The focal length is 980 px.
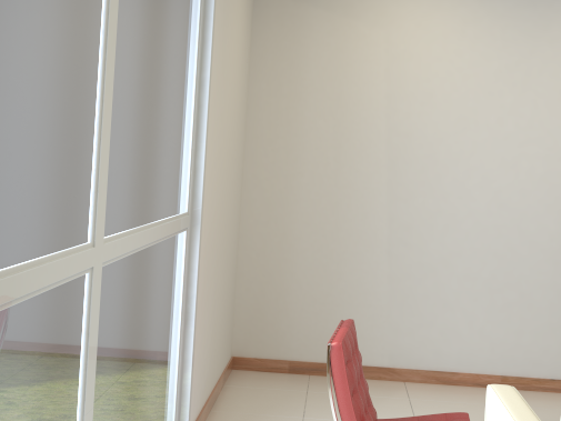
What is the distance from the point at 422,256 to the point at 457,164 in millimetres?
719

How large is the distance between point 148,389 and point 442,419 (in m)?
1.45

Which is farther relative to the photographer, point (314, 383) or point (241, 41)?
point (314, 383)

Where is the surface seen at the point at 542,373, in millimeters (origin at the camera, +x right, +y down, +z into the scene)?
(1925, 1195, 7260)

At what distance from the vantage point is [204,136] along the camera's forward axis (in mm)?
5208

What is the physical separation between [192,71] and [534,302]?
3498 mm

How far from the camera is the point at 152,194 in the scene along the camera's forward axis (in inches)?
164

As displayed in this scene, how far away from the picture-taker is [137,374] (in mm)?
4114

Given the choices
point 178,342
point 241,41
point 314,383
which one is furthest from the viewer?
point 314,383

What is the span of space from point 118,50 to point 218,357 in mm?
3477

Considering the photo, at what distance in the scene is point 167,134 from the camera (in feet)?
14.5

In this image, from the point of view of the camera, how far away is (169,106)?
442cm

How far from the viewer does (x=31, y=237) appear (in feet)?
8.39

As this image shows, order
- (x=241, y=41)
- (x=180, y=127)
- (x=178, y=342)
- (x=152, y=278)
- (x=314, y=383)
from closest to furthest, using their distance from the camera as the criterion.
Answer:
(x=152, y=278) → (x=180, y=127) → (x=178, y=342) → (x=241, y=41) → (x=314, y=383)

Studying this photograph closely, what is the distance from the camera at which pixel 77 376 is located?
3132 mm

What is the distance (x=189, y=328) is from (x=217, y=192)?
3.08ft

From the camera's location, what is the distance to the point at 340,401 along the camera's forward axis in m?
4.25

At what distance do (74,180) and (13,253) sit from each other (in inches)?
21.4

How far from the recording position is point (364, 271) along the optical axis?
731cm

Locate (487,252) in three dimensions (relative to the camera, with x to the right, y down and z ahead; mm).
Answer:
(1522, 309, 7245)

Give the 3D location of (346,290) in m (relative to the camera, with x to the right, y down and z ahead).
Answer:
(0.49, 0.59, 7.32)

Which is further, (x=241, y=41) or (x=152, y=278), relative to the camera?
(x=241, y=41)

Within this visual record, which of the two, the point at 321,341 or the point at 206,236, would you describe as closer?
the point at 206,236
